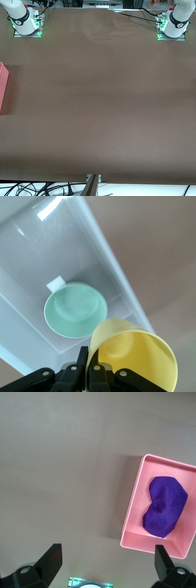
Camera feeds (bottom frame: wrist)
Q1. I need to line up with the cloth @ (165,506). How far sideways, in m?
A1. right by 0.175

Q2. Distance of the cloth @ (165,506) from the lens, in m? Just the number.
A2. 0.570

